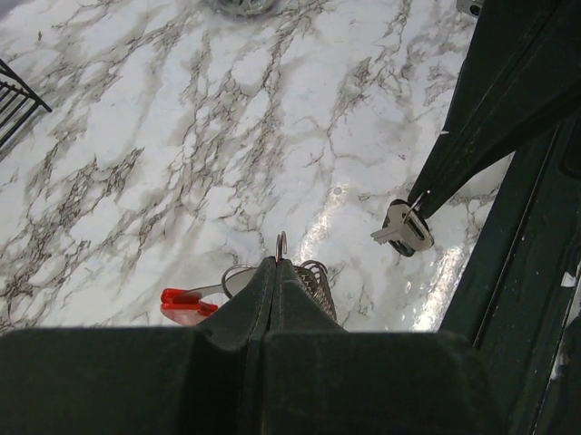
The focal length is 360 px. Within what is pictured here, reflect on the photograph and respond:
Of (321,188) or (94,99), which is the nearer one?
(321,188)

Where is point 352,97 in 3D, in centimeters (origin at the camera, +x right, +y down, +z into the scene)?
(7.4, -15.3, 43.7)

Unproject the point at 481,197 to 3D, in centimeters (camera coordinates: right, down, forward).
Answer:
(20.4, -2.7, 38.2)

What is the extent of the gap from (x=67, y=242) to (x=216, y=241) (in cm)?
16.1

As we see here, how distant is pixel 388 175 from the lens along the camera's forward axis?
39.5 centimetres

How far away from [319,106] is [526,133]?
31.0 cm

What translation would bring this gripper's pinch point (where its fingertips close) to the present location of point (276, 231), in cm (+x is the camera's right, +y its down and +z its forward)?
(-1.1, -0.9, 22.5)

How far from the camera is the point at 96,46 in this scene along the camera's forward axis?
1.578 ft

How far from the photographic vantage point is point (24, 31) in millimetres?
496

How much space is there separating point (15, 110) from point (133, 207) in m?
0.208

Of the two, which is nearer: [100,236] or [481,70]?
[481,70]

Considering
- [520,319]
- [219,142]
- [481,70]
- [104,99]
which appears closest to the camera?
[481,70]

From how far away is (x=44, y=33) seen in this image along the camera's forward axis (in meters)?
0.493

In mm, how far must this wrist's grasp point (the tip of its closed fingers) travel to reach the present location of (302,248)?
218

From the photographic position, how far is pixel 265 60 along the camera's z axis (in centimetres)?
46.3

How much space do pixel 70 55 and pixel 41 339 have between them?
574 mm

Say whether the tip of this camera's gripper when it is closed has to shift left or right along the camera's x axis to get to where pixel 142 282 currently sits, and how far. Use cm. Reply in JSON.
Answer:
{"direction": "left", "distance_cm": 14.6}

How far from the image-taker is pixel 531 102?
110mm

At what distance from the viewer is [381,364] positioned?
0.104 feet

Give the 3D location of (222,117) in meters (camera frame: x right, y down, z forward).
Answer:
(-0.085, -0.127, 0.431)

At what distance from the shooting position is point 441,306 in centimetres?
34.1

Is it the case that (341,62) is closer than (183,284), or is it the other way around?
(183,284)

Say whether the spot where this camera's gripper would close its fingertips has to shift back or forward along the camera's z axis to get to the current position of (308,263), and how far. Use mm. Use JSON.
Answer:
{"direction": "forward", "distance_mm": 202}

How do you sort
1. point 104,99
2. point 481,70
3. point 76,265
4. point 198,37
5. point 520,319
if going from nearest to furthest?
1. point 481,70
2. point 520,319
3. point 76,265
4. point 104,99
5. point 198,37

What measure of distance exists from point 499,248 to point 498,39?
1.001 ft

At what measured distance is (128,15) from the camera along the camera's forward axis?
502 millimetres

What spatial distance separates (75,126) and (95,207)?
12.1 centimetres
